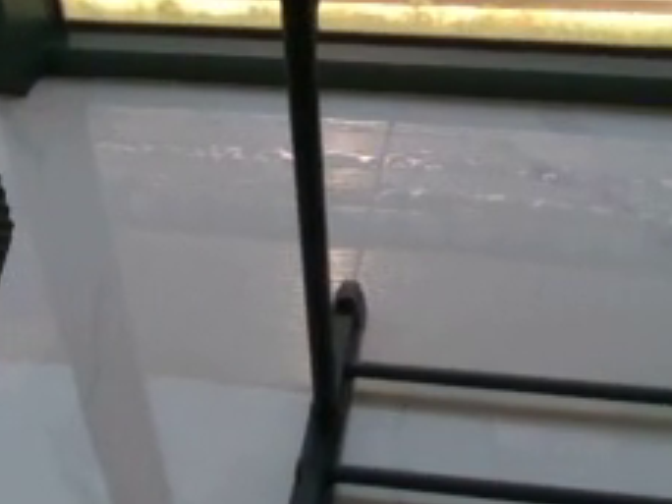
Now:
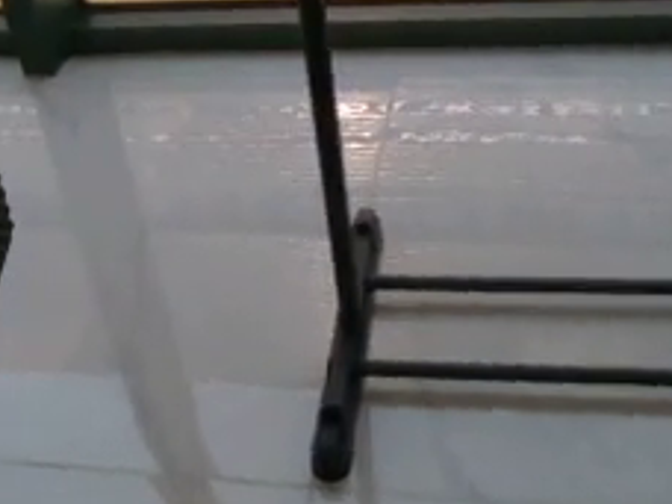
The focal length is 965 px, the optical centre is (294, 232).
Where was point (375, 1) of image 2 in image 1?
[374, 40]
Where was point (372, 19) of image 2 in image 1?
[369, 59]
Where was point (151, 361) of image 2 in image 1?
[98, 448]
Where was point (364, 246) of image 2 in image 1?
[344, 325]
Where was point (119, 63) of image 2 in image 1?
[94, 87]
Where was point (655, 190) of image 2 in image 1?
[668, 280]
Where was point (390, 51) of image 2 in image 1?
[386, 94]
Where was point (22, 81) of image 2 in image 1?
out of view
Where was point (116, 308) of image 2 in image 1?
[64, 380]
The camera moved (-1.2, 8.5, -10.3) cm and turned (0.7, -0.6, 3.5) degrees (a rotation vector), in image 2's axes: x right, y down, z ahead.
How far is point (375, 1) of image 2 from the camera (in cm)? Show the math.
In image 1: (374, 40)
Lens distortion: small
With the camera's turn undone = (374, 40) rotated by (-0.7, 0.6, -3.5) degrees = (372, 47)
Parallax in y = 47 - 1 = 46 px
Pixels from centre = 47 - 232 = -185 px
Depth = (focal length · move down - pixels from centre · move ahead) / parallax = (965 · 8.5 - (-185) · (-10.3)) / 46 = (8202.5 - 1905.5) / 46 = 6297 / 46 = 136.9 cm
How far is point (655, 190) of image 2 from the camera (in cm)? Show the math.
In image 1: (668, 280)
Lens distortion: small
With the camera's turn undone = (668, 280) rotated by (-0.7, 0.6, -3.5) degrees = (682, 269)
Parallax in y = 269 - 190 = 79 px
Pixels from centre = 269 - 232 = 37 px
Depth = (focal length · move down - pixels from centre · move ahead) / parallax = (965 · 8.5 - 37 · (-10.3)) / 79 = (8202.5 - (-381.1)) / 79 = 8583.6 / 79 = 108.7 cm
